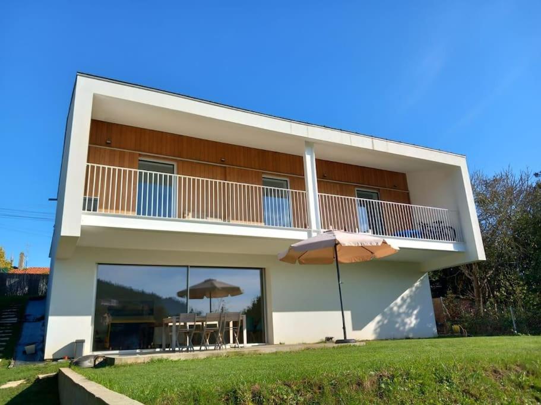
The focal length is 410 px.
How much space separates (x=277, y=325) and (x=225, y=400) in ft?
25.0

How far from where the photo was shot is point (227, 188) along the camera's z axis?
11578 mm

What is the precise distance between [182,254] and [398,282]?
24.3ft

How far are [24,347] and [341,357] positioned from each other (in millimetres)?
7607

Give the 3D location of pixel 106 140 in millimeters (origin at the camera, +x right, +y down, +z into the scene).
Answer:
(-4188, -1578, 10414)

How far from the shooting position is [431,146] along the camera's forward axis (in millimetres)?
13281

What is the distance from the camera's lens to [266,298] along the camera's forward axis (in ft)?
37.8

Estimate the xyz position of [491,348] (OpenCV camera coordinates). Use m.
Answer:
(3.48, 2.31, 6.42)

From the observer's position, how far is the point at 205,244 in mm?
10312

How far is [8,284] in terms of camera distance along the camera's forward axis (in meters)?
20.1

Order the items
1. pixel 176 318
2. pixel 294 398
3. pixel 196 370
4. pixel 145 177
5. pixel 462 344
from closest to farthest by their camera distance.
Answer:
pixel 294 398 → pixel 196 370 → pixel 462 344 → pixel 176 318 → pixel 145 177

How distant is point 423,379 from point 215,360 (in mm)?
3576

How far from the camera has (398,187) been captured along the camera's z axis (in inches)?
588

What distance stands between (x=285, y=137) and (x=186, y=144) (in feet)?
9.18

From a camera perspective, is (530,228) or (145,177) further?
(530,228)

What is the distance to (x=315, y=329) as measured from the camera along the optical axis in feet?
38.9

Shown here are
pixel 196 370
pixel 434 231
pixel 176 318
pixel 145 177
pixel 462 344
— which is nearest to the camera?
pixel 196 370

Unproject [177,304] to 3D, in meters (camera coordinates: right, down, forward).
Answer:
(-2.35, 2.57, 10.26)

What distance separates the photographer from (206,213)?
11188mm

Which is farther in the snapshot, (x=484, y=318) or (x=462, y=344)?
(x=484, y=318)

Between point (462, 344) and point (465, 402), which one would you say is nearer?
point (465, 402)

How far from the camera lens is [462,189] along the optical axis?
43.2 feet

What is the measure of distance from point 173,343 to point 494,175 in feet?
53.5
